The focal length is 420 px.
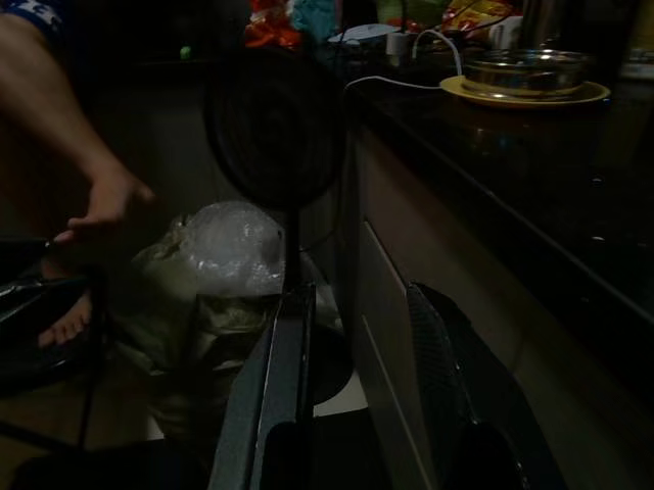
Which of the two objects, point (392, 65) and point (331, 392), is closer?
point (392, 65)

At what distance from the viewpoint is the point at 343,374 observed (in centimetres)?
110.6

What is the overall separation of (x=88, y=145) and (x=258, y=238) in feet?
1.42

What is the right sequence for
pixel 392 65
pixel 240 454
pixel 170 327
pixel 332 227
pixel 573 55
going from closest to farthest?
pixel 240 454
pixel 573 55
pixel 392 65
pixel 170 327
pixel 332 227

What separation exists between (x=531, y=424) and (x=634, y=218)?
0.21 meters

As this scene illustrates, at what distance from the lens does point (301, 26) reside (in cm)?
119.2

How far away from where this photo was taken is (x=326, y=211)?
1.11 metres

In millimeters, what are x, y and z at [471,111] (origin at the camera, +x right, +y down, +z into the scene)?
(168, -141, 469)

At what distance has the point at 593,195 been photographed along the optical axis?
10.08 inches

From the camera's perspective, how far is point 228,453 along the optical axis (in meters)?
0.06

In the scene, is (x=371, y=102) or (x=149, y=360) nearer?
(x=371, y=102)

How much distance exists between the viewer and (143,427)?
1033 millimetres

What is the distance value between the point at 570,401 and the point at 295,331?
0.22m

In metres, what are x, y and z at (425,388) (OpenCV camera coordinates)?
(0.022, 0.032, 0.088)

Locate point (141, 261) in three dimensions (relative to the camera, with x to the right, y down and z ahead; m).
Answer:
(-0.460, 0.065, 1.051)

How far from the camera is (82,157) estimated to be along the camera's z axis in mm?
649

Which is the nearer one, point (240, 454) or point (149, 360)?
point (240, 454)

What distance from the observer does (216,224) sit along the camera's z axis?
41.00 inches

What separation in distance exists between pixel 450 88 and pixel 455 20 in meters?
0.56

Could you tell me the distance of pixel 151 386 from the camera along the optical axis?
938 mm

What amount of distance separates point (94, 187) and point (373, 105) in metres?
0.42

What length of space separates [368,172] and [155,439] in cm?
83.2

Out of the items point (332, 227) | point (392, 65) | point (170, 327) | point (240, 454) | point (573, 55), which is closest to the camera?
point (240, 454)
